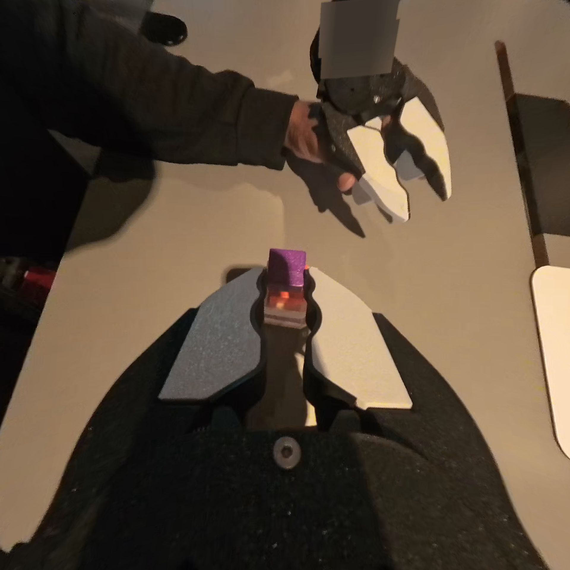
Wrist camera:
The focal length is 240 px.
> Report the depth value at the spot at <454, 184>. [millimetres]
I'd estimate 338 millimetres.
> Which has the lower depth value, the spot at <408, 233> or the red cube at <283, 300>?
It's the red cube at <283, 300>.
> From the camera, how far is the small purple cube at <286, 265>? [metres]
0.130 metres, roughly.
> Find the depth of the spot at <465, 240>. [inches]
About 12.5 inches.
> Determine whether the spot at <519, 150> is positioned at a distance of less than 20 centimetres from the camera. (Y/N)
N
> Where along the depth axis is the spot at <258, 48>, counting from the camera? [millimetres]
Somewhere near 376 millimetres.
